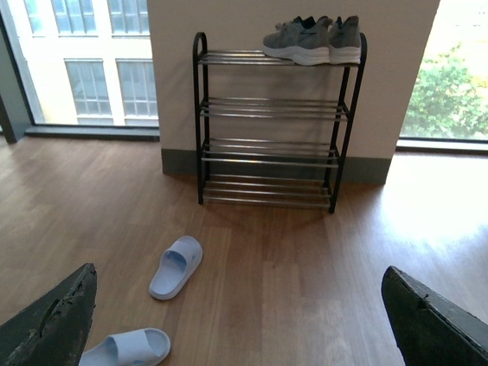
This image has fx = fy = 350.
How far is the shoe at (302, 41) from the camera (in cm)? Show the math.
Real size ≈ 18.5 cm
Edges: (263, 41), (327, 41)
Size in the image = 327 − 263 = 64 px
Depth = focal length × real size / size in the image = 350 × 18.5 / 64 = 101.2 cm
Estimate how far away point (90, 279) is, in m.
0.09
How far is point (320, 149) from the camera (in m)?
1.29
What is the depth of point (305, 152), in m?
1.30
